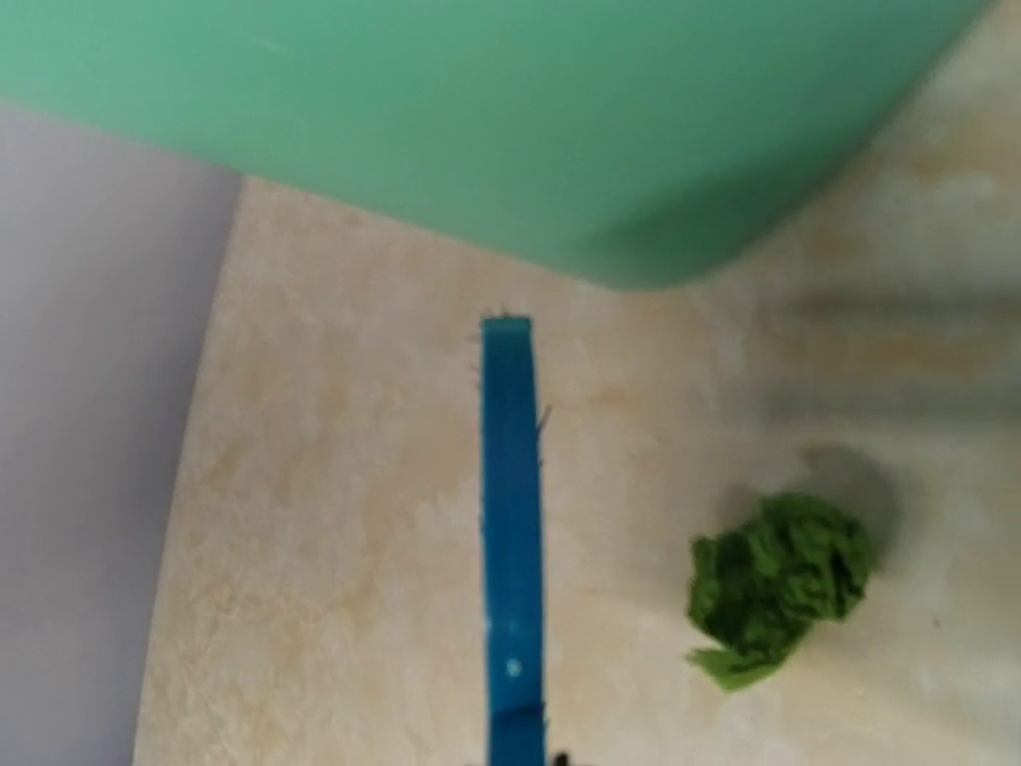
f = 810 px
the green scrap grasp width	32 millimetres
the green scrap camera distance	181 millimetres
